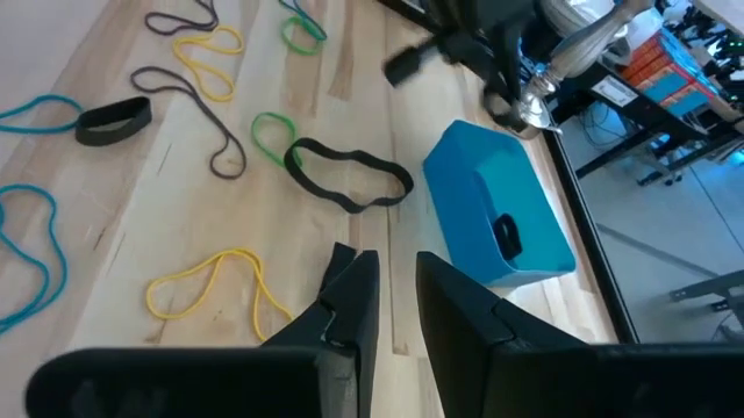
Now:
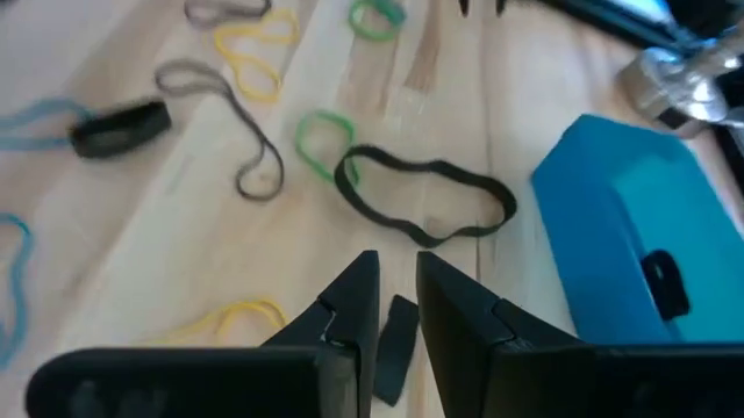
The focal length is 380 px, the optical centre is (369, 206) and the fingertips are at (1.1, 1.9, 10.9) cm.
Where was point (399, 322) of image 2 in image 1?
[339, 260]
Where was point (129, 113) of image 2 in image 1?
[125, 105]
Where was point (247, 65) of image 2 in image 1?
[204, 71]
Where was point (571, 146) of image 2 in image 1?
[449, 143]
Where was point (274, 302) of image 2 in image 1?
[252, 251]
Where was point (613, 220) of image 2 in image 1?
[473, 190]
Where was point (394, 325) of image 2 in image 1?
[336, 262]
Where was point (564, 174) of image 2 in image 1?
[444, 162]
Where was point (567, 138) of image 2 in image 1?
[446, 137]
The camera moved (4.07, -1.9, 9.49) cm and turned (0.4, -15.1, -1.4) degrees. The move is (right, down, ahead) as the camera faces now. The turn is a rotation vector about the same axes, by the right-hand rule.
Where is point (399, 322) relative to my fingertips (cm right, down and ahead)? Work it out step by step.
In image 1: (339, 260)
Lens distortion: small
With the camera's turn undone = (339, 260) rotated by (-0.4, 15.1, 1.4) degrees = (439, 264)
Shift in y = 264 − 322 = -58 px
Pixels from centre = 264 − 206 = 58 px
Depth = (focal length × move down − pixels from centre × move ahead) ÷ shift = (380 × (-1.9) − 58 × 9.49) ÷ (-58) = (-722 − 550.42) ÷ (-58) = -1272.42 ÷ (-58) = 21.9 cm
Right of the camera = (x − centre x) × depth ÷ focal length = (399 − 369) × 21.9 ÷ 380 = 1.7 cm
Down from the camera = (y − centre y) × depth ÷ focal length = (322 − 206) × 21.9 ÷ 380 = 6.7 cm
From the fingertips = (right, down, depth) − fingertips = (1.7, 6.7, 21.9) − (1.1, 1.9, 10.9) = (0.6, 4.8, 11.0) cm
If I closed now, would that point be between the fingertips? no
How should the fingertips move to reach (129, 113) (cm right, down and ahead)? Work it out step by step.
In image 1: (125, 105)
Lens distortion: small
With the camera's turn undone = (125, 105) rotated by (-0.4, 15.1, 1.4) degrees = (251, 115)
Shift in x = 251 − 129 = 122 px
Pixels from centre = 251 − 369 = -118 px
Depth = (focal length × move right − pixels from centre × move ahead) ÷ shift = (380 × 4.07 − (-118) × 9.49) ÷ 122 = (1546.6 − (-1119.82)) ÷ 122 = 2666.42 ÷ 122 = 21.9 cm
Right of the camera ≈ -14.0 cm
Down from the camera ≈ -5.5 cm
From the fingertips = (right, down, depth) − fingertips = (-14.0, -5.5, 21.9) − (1.1, 1.9, 10.9) = (-15.1, -7.4, 11.0) cm
If I closed now, would that point be between the fingertips? no
